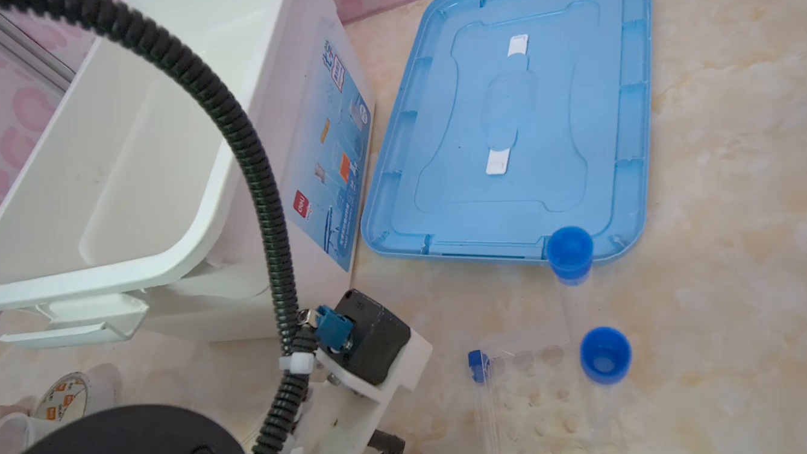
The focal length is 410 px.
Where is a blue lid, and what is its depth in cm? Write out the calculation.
Location: (514, 153)
Endpoints: (395, 101), (649, 108)
Apparent size = sqrt((649 - 395)**2 + (108 - 101)**2) = 254 px
True size ~ 25.1 cm
Depth = focal length * true size / apparent size = 410 * 25.1 / 254 = 40.5 cm
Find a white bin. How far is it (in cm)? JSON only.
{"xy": [120, 241], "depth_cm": 37.1}
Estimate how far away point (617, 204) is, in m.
0.32
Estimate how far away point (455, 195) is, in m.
0.37
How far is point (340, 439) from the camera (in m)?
0.19
